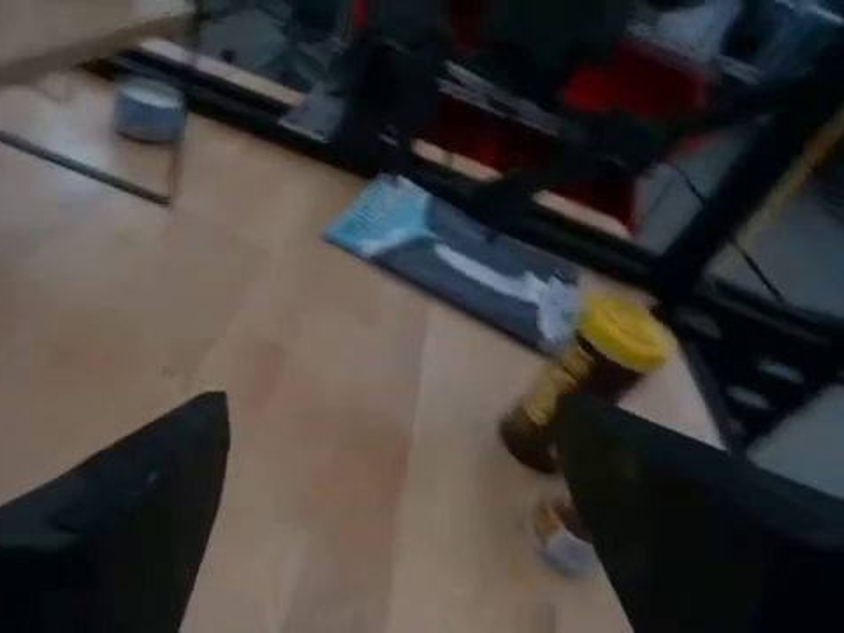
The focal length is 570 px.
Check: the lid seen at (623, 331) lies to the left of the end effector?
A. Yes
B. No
B

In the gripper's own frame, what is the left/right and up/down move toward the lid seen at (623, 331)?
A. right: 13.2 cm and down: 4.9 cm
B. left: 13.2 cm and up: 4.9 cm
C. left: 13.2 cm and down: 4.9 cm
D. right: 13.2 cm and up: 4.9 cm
A

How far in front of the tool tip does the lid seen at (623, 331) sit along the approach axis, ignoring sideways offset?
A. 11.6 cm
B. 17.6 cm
B

